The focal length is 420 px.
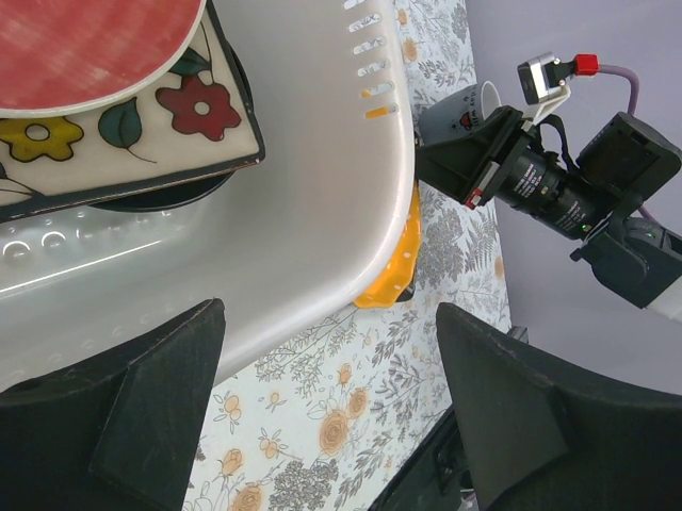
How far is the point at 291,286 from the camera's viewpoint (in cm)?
19.6

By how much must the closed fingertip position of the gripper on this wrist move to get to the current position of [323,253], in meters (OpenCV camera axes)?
(-0.004, -0.021, 0.073)

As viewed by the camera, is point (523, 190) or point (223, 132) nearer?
point (223, 132)

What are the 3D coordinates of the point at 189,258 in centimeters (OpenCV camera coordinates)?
(-9.5, -0.1, 27.7)

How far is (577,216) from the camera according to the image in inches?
15.77

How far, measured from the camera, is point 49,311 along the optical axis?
0.751 feet

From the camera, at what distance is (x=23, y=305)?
0.220 m

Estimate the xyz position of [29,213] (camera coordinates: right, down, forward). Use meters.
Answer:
(-0.123, -0.019, 0.167)

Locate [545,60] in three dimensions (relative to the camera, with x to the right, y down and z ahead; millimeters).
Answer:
(195, -183, 380)

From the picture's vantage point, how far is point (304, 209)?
0.255m

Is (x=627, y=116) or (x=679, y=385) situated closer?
(x=627, y=116)

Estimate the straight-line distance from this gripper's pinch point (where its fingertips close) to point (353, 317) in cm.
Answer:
28.2

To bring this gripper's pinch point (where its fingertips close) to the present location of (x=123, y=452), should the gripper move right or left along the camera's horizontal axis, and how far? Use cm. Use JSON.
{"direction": "left", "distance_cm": 3.9}

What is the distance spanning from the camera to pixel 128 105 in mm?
208

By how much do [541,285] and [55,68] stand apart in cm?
78.6

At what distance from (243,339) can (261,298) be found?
35 mm

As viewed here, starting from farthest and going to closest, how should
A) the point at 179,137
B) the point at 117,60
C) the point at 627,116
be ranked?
1. the point at 627,116
2. the point at 179,137
3. the point at 117,60

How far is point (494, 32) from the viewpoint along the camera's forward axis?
27.02 inches

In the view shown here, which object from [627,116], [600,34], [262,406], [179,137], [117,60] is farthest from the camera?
[600,34]

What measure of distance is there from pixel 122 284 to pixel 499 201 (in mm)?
676

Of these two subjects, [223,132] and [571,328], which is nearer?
[223,132]

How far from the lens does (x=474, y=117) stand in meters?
0.476

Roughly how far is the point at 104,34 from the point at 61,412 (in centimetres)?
19.7

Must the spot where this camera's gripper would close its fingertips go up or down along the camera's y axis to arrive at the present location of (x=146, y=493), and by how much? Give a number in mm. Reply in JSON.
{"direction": "down", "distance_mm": 32}

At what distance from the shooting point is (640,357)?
69.8 cm

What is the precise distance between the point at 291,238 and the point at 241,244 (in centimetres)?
4.4

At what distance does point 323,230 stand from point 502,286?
0.592 meters
